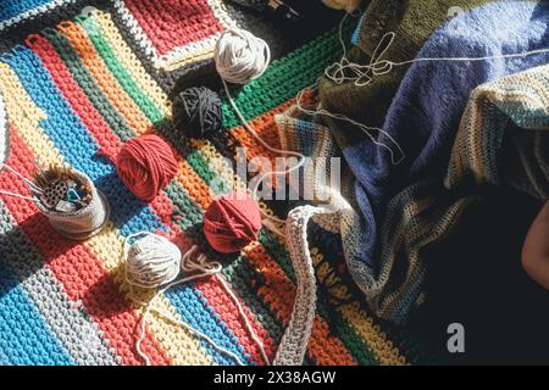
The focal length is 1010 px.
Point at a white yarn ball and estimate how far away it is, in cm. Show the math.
Location: (153, 262)
Opposite edges: (126, 277), (178, 248)
Apparent size = sqrt((178 - 126)^2 + (277 - 248)^2) = 60 px
Physical size ≈ 6.7 cm
Distance = focal length * physical size / apparent size = 1010 * 6.7 / 60 = 112.8 cm
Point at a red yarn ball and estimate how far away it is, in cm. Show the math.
Location: (145, 166)
Opposite edges: (145, 200), (147, 135)
Apparent size = sqrt((147 - 145)^2 + (200 - 135)^2) = 65 px
Physical size ≈ 7.3 cm
Distance = focal length * physical size / apparent size = 1010 * 7.3 / 65 = 113.4 cm
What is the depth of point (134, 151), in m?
1.130
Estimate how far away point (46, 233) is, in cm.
115.8
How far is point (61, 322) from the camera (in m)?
1.129
